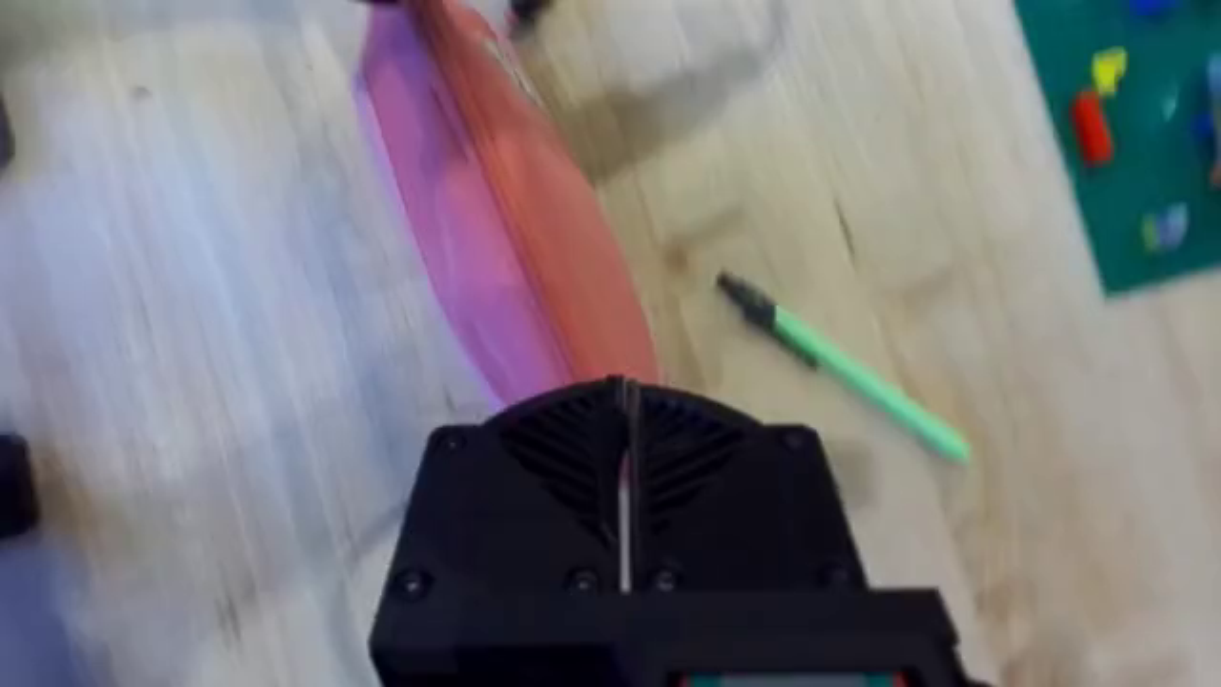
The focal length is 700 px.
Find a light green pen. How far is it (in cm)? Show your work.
Pixel: (765, 313)
Opposite edges: (717, 279), (967, 457)
Size in pixels = sqrt((967 - 717)^2 + (457 - 279)^2) = 307 px
Actual size: about 14.7 cm
Distance from the camera = focal length * actual size / size in pixels = 700 * 14.7 / 307 = 33.5 cm
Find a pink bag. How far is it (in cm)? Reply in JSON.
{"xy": [519, 249], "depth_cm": 25.8}
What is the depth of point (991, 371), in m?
0.34
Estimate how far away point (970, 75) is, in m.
0.35
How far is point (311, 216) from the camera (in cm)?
34.4
